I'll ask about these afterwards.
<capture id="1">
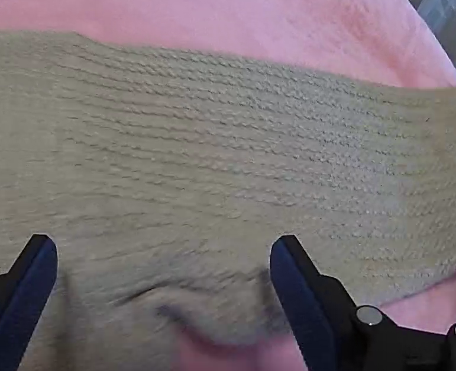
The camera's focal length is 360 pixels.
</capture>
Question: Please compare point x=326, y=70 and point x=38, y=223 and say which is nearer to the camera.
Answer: point x=38, y=223

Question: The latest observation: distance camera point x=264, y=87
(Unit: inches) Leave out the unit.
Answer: 8.5

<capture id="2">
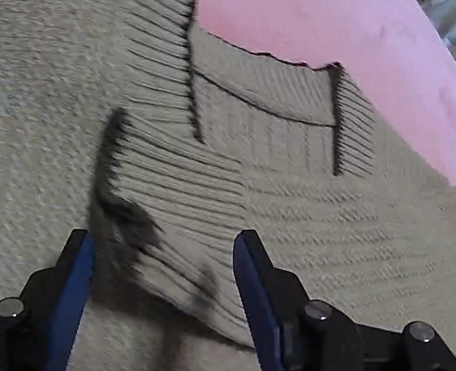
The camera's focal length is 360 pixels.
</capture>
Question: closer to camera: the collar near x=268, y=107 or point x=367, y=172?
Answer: collar near x=268, y=107

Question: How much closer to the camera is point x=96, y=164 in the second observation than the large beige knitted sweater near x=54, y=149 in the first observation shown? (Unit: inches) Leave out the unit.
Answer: 1.1

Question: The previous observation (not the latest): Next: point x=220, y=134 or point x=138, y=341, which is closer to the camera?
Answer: point x=138, y=341

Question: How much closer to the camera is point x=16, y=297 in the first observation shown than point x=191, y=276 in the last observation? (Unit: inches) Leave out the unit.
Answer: 2.2

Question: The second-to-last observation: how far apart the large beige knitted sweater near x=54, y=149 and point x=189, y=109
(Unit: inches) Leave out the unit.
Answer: 3.0

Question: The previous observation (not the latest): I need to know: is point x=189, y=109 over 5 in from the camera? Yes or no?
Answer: Yes

